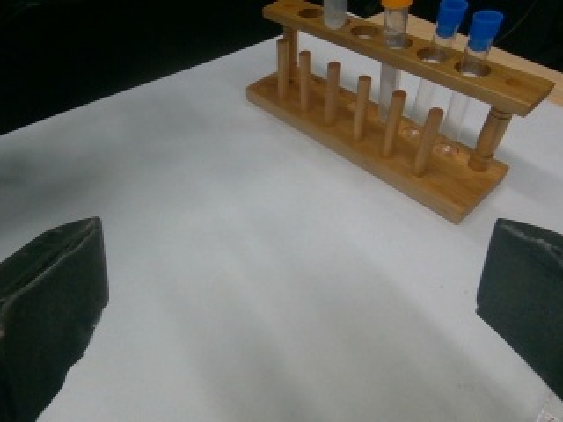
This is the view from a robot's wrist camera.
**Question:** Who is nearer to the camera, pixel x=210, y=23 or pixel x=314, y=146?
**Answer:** pixel x=314, y=146

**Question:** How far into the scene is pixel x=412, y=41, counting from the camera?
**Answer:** 0.30 m

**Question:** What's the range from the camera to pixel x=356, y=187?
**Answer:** 0.32 m

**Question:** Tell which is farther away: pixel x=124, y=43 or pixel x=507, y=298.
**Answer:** pixel x=124, y=43

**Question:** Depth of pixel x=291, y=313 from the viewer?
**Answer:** 0.24 m

